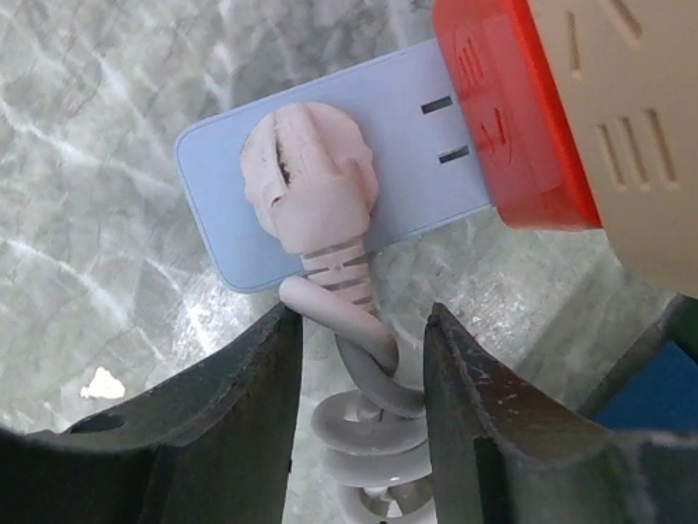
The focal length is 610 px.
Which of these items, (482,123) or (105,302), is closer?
(482,123)

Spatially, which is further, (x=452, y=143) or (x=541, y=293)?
(x=541, y=293)

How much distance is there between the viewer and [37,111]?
17.1 cm

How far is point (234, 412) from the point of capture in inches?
3.30

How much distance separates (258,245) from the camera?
0.171 metres

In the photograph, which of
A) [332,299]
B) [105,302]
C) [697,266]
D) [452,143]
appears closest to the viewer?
[697,266]

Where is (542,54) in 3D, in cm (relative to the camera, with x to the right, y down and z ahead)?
(2.9, -3.1, 8.7)

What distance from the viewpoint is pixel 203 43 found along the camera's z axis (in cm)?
16.8

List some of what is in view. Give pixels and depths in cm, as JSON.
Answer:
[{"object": "blue power strip", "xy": [215, 203], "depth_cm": 17.3}]

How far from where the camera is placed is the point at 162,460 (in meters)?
0.058

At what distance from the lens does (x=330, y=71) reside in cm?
17.1

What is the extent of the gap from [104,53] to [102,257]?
0.057 meters

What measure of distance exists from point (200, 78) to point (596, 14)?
126mm

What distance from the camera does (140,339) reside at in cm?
18.9

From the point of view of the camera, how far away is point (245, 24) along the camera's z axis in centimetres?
16.7

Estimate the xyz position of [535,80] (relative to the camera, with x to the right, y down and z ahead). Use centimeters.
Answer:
(2.8, -2.7, 8.8)

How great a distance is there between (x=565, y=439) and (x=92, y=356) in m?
0.157
